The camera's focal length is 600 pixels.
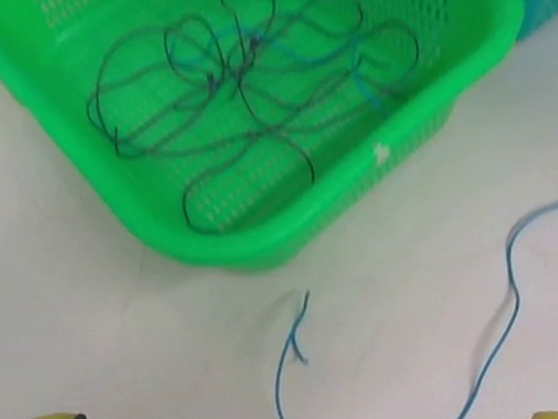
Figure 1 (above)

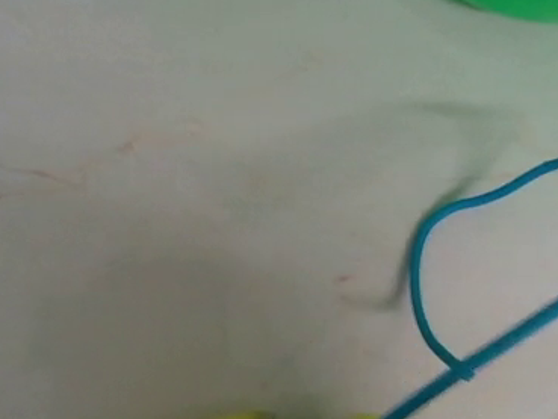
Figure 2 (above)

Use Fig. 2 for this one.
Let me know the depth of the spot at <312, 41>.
roughly 4.3 inches

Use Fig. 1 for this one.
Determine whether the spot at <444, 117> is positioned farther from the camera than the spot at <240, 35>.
no

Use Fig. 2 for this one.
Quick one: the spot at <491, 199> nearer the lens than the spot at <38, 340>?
no

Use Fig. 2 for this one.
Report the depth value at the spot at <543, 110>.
roughly 4.6 inches

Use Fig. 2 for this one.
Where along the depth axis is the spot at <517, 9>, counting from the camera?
roughly 4.2 inches

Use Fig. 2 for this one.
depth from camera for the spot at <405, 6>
roughly 4.5 inches

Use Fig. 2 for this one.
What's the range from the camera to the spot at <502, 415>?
roughly 4.1 inches

